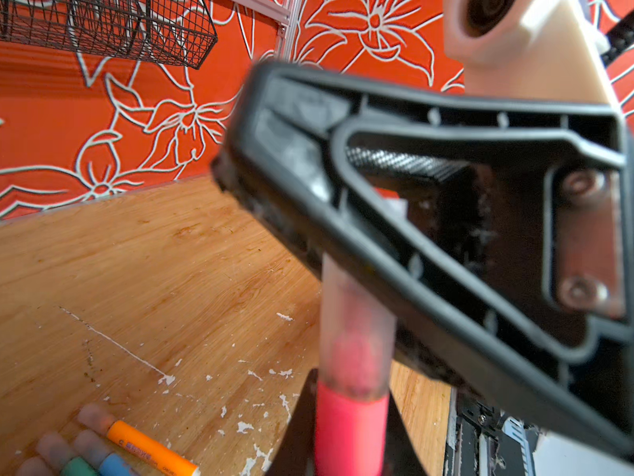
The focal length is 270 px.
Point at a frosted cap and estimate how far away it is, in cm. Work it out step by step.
Location: (95, 415)
Edges: (81, 408), (109, 427)
Size in pixels = sqrt((109 - 81)**2 + (427 - 408)**2) = 34 px
Real size ~ 3.5 cm
Depth = focal length * real size / size in pixels = 270 * 3.5 / 34 = 27.8 cm
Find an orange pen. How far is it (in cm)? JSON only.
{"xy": [148, 447], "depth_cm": 26.3}
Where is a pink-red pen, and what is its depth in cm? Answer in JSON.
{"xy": [350, 428], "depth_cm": 5.6}
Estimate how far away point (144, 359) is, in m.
0.332
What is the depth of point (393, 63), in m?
0.667
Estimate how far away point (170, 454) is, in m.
0.266
